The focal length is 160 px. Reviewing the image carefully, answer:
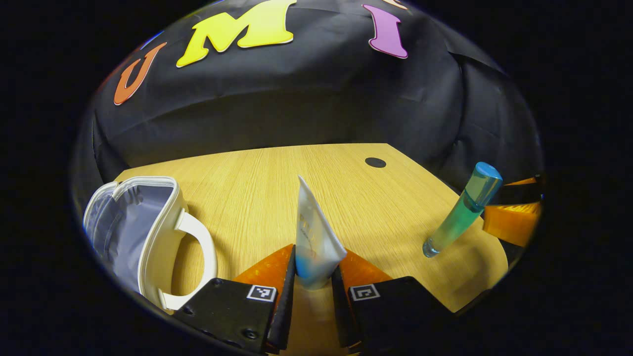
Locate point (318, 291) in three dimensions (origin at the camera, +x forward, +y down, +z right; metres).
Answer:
(0.120, 0.127, 0.003)

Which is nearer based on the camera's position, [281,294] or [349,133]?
[281,294]

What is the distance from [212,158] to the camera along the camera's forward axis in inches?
14.25

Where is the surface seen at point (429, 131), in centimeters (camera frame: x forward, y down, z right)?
(44.5, -20.6, 42.5)

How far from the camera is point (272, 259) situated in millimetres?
108

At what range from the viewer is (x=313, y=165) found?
339mm

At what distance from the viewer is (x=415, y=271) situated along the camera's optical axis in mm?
132

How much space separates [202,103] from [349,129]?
41.1cm

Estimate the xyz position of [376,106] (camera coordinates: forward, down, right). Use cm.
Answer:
(37.5, -23.5, 17.1)

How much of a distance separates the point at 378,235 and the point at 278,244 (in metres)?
0.131

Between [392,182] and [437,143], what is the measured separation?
15.14 inches

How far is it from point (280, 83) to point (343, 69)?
6.47 inches

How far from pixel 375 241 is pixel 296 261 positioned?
0.383 ft

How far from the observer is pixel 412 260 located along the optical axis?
14.8 cm

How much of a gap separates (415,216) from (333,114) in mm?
328

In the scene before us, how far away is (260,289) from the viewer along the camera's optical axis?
0.062 m

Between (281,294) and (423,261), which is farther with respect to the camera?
(423,261)

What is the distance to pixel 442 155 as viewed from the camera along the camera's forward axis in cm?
43.4

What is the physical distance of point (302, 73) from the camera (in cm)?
29.0

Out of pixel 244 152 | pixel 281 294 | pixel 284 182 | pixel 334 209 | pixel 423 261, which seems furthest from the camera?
pixel 244 152

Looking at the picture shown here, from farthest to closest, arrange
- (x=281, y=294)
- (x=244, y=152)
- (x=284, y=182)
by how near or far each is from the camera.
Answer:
(x=244, y=152), (x=284, y=182), (x=281, y=294)

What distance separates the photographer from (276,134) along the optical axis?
1.239ft
